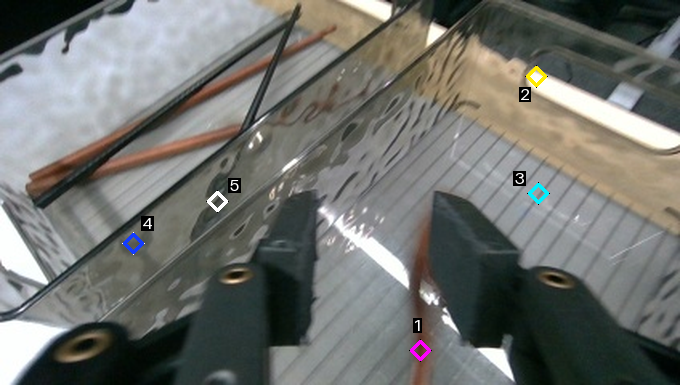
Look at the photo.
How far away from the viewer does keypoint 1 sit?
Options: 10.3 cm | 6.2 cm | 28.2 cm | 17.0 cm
17.0 cm
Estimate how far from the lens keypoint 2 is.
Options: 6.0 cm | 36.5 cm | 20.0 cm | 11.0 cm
20.0 cm
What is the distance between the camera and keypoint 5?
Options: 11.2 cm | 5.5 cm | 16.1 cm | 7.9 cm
16.1 cm
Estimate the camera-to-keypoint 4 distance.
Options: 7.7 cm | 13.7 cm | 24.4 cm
13.7 cm
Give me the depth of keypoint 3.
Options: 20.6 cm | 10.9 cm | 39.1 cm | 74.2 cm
20.6 cm
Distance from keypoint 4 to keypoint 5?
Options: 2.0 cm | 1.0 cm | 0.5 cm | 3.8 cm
3.8 cm
